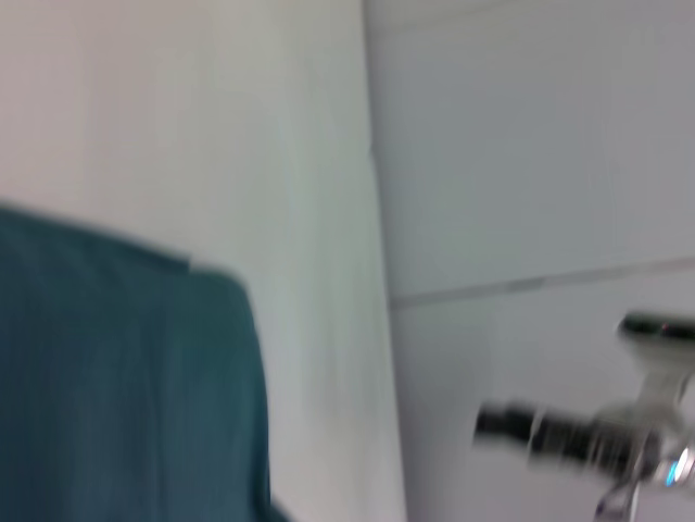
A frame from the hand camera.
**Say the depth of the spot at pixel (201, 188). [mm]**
402 millimetres

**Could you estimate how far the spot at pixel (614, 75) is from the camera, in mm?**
826 millimetres

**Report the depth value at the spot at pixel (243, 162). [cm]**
46.9 centimetres

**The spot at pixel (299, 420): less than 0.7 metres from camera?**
Yes

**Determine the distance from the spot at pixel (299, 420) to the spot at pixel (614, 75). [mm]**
603 millimetres

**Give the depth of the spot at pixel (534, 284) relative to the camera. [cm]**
82.9 centimetres

